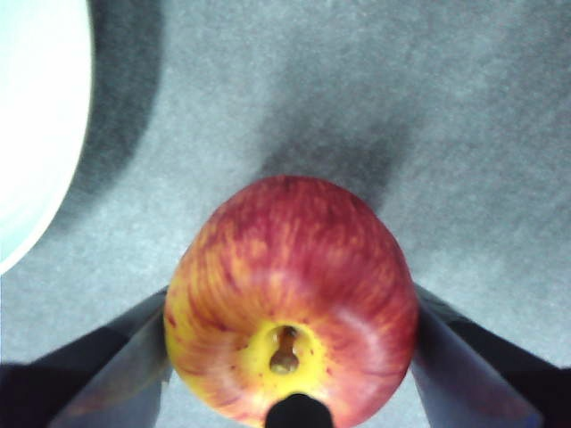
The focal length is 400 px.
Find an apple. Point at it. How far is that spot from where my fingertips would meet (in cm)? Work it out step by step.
Where the fingertips would meet: pixel (292, 290), depth ≈ 13.4 cm
Apple: pixel (292, 296), depth ≈ 8.7 cm
Forward = object depth − fingertip depth = 8.7 − 13.4 = -4.7 cm
Right of the fingertips ≈ 0.0 cm
Down from the fingertips ≈ -0.8 cm
Total distance = √(forward² + right² + down²) = √((-4.7)² + 0.0² + (-0.8)²) = 4.8 cm
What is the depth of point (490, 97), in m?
0.138
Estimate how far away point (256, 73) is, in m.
0.144
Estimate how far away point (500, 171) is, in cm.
14.4
